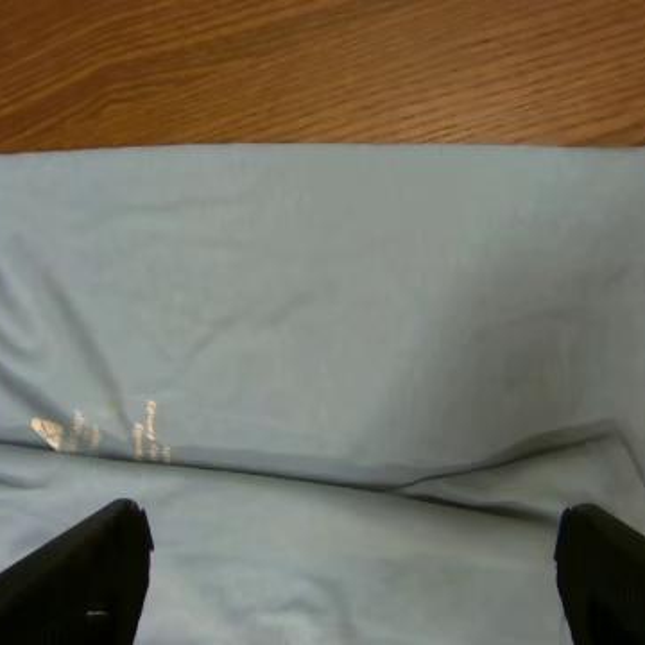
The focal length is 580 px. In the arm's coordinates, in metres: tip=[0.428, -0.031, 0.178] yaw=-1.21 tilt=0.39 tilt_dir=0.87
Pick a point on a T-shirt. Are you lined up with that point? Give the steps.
T-shirt: pixel (350, 348)
Spot straight below the gripper: (431, 361)
Gap right in the picture ~ -0.040 m
Gap up in the picture ~ 0.004 m
Picture right, in the arm's axes = (cos(yaw), sin(yaw)) = (cos(-1.21), sin(-1.21)) = (0.353, -0.936)
Picture up, in the arm's axes = (-sin(yaw), cos(yaw)) = (0.936, 0.353)
Move = gap right * picture right + gap up * picture up = -0.040 * (0.353, -0.936) + 0.004 * (0.936, 0.353) = (-0.010, 0.039) m
Goal = tip + move = (0.428, -0.031) + (-0.010, 0.039) = (0.418, 0.008) m
Length of the move = sqrt((-0.010)**2 + 0.039**2) = 0.040 m
Lined up (within 0.02 m)? 0.040 >= 0.02, so no
